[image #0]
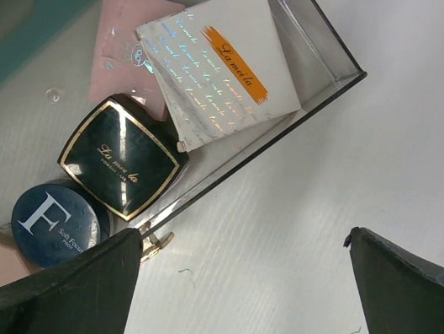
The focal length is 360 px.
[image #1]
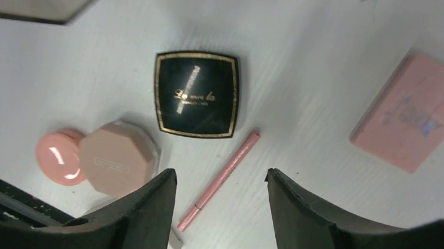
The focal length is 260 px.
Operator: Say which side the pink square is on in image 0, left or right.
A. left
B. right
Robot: A
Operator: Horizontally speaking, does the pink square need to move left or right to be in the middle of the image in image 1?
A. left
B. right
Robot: A
